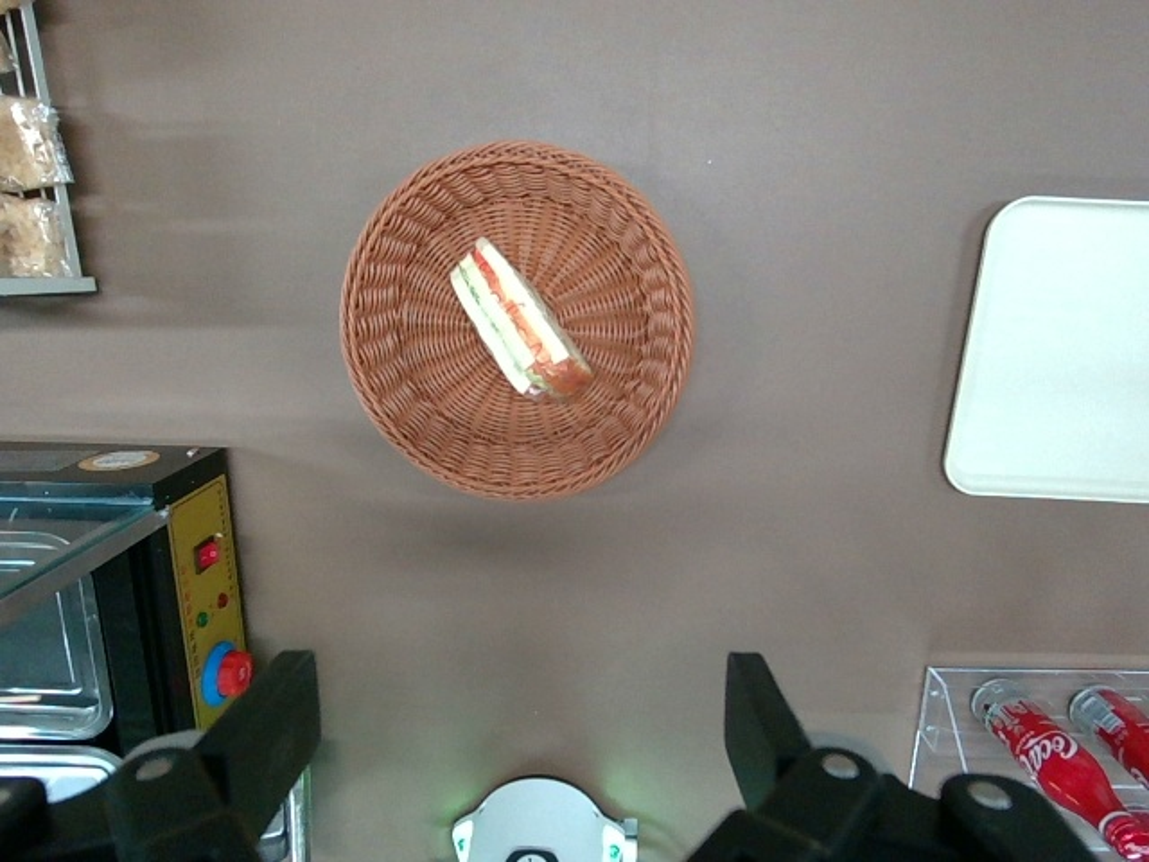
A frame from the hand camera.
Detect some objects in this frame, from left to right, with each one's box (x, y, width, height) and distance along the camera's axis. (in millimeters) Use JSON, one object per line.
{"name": "black yellow toaster oven", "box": [0, 442, 251, 312], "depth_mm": 556}
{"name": "brown wicker basket", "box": [341, 142, 352, 357], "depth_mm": 600}
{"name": "plastic-wrapped bread", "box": [451, 237, 141, 162], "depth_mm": 521}
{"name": "clear plastic bin", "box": [908, 666, 241, 194], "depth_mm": 720}
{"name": "white tray", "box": [944, 198, 205, 305], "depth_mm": 627}
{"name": "red soda bottle", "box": [971, 681, 178, 181], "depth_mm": 618}

